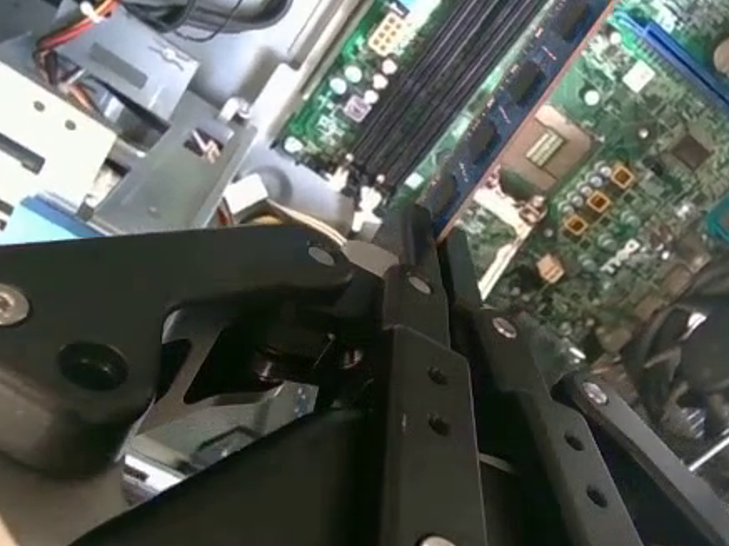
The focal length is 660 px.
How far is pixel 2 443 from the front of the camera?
67 mm

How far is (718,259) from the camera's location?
33.2 centimetres

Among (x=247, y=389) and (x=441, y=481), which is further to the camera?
(x=247, y=389)

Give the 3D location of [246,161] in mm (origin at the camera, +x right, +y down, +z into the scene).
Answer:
(-67, -63, 376)

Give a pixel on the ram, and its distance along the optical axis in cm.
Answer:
(534, 80), 14.1 cm

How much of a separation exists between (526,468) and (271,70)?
30.9 cm

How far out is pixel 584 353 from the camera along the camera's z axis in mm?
412

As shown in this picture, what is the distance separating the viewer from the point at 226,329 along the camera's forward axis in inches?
3.93

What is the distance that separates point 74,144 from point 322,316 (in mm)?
144

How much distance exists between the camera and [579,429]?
0.093 m

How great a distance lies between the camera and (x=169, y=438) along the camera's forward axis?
294mm

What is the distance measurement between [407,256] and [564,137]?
0.815ft

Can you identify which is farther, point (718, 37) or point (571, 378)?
point (718, 37)

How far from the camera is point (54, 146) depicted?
212mm

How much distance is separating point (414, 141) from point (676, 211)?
15.9 centimetres

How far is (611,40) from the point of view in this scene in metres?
0.323

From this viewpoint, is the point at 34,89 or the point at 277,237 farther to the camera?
the point at 34,89

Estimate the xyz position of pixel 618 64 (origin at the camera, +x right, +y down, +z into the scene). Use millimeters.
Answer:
(131, -107, 331)
